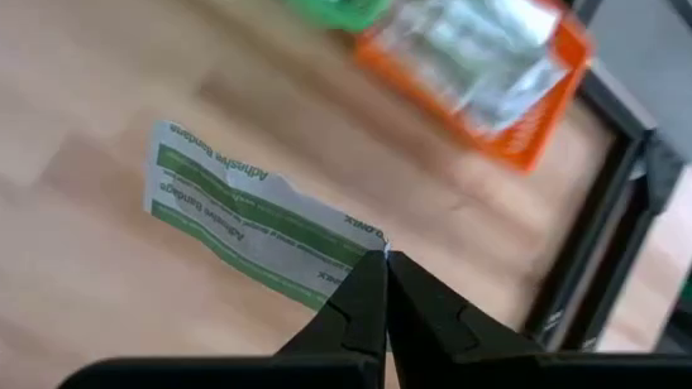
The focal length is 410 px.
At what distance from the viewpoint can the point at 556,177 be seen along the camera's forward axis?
37.4 centimetres

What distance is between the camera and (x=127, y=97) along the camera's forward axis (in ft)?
0.798

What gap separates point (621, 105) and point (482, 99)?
19.3cm

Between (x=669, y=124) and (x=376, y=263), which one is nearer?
(x=376, y=263)

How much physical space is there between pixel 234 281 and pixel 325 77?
153mm

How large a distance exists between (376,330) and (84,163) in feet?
0.778

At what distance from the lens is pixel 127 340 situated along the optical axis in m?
0.254

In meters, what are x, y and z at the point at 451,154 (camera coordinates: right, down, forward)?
(0.085, -0.032, 0.330)

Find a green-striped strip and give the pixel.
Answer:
(256, 215)

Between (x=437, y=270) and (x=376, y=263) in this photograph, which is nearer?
(x=376, y=263)

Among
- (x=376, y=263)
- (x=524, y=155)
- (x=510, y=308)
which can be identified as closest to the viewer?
(x=376, y=263)

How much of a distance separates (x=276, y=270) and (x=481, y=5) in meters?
0.228

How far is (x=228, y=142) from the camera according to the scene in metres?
0.267

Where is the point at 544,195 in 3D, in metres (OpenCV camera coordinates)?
(0.181, 0.001, 0.371)

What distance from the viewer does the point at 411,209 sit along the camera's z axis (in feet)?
1.052

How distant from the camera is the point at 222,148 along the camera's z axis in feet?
0.871

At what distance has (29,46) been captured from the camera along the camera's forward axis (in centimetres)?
22.4

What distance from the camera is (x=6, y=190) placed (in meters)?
0.226
